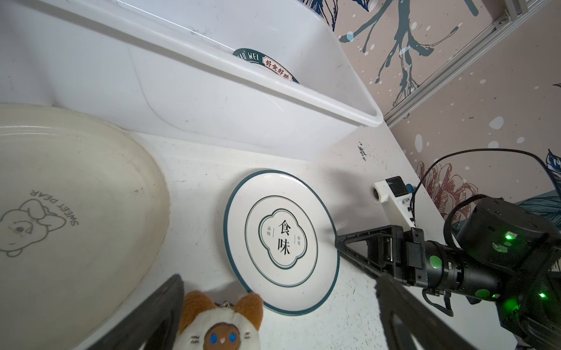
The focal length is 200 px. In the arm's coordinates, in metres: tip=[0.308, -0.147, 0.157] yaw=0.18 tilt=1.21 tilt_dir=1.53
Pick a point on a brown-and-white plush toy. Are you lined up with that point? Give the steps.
Brown-and-white plush toy: pixel (223, 327)
Where the gripper would land if lowered vertically: (210, 310)
Offset right in the image ≈ 0.012 m
Offset up in the image ≈ -0.010 m
Image right, in the arm's axes = (cos(yaw), sin(yaw)) = (cos(0.18), sin(0.18)) = (0.984, 0.179)
Image up, in the arm's axes = (-sin(yaw), cos(yaw)) = (-0.179, 0.984)
Move = offset right * image right + offset up * image up = 0.012 * (0.984, 0.179) + (-0.010) * (-0.179, 0.984) = (0.014, -0.008) m
New position = tip + move = (0.308, -0.147) + (0.014, -0.008) = (0.322, -0.155) m
Distance to move = sqrt(0.014^2 + (-0.008)^2) = 0.016 m
Lined up (within 0.02 m)? 0.016 < 0.02, so yes
